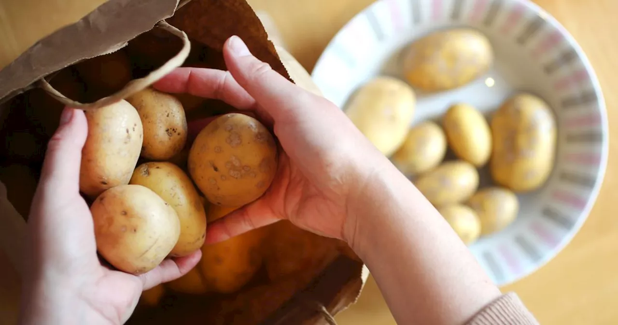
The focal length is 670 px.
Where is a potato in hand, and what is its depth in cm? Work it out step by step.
Pixel: (177, 200)
Endpoints: (152, 161), (201, 245)
Size in the image = √((201 - 152)² + (245 - 161)²) = 97 px
Actual size ≈ 5.6 cm
Distance from the camera = focal length · actual size / size in the image = 670 · 5.6 / 97 = 38.7 cm
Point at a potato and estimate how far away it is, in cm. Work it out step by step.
Pixel: (523, 143)
Endpoints: (519, 191), (526, 93)
Size in the image = √((526 - 519)² + (191 - 93)²) = 98 px
Actual size ≈ 8.0 cm
Distance from the camera = focal length · actual size / size in the image = 670 · 8.0 / 98 = 54.7 cm
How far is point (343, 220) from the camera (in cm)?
39.4
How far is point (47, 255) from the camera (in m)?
0.321
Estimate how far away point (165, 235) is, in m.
0.359
